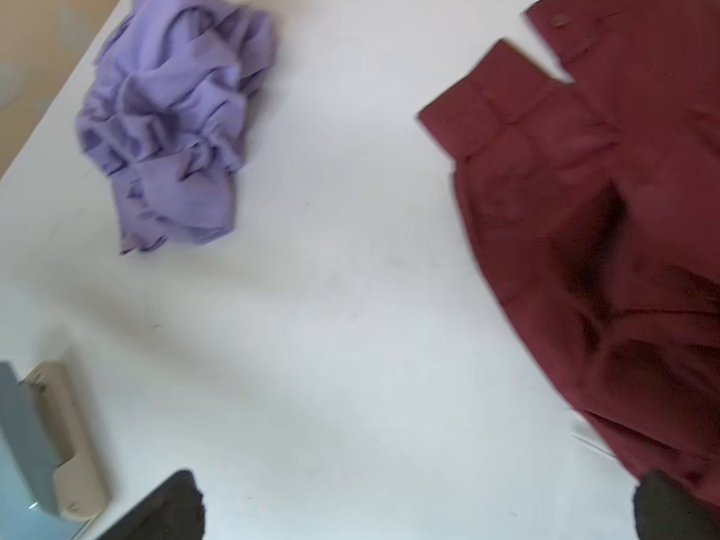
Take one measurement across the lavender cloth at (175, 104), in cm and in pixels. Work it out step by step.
True span ≈ 13.5 cm
Endpoints: (93, 84), (244, 121)
Span in pixels = √((244 - 93)² + (121 - 84)²) = 155 px
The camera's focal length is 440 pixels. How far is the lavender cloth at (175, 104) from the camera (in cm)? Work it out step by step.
Distance = focal length × true span / span in pixels = 440 × 13.5 / 155 = 38.3 cm
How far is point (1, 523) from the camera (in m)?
0.281
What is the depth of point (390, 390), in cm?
29.3
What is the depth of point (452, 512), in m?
0.255
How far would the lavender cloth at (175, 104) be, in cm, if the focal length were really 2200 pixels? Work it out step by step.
Distance = focal length × true span / span in pixels = 2200 × 13.5 / 155 = 191.6 cm
